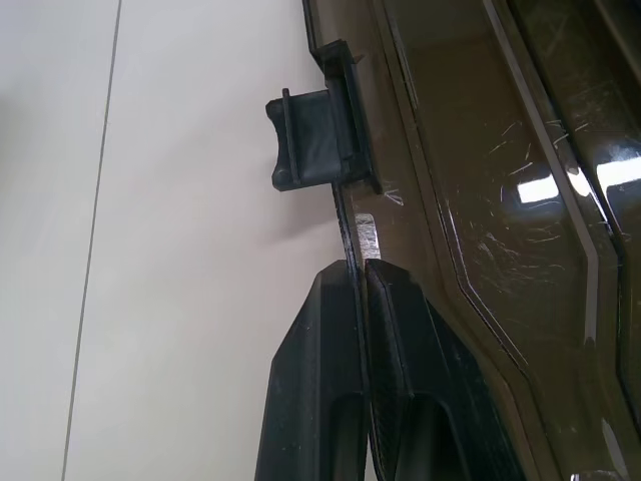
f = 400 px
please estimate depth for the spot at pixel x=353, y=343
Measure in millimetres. around 67mm
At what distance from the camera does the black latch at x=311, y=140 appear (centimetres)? around 11.1cm
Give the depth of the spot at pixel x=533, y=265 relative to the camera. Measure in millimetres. around 102mm
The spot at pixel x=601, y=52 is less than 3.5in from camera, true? nope
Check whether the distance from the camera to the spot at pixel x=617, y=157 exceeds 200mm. nope
